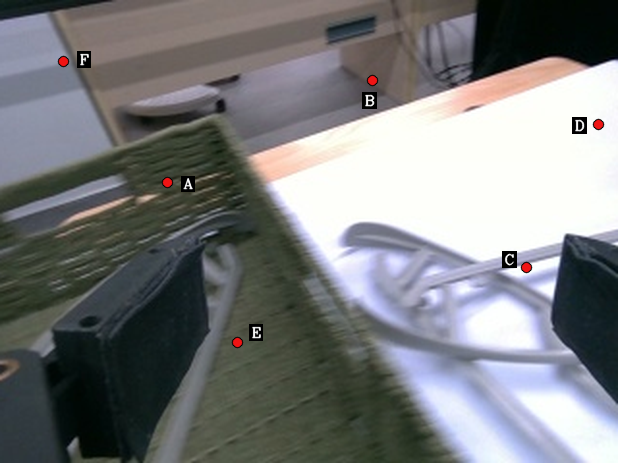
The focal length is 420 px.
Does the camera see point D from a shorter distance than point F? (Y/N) Y
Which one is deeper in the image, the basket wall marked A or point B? point B
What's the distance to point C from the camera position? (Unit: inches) approximately 13.3 in
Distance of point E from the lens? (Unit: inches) approximately 12.2 in
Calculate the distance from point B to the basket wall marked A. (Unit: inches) approximately 72.0 in
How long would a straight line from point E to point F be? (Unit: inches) approximately 46.7 in
